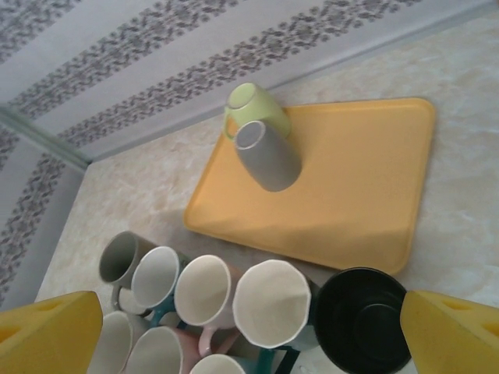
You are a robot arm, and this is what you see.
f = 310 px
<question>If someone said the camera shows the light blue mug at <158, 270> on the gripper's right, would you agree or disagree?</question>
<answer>Disagree.</answer>
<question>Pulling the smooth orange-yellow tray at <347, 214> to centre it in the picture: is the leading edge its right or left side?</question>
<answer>Left.</answer>
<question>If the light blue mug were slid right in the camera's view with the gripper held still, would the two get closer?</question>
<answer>Yes.</answer>
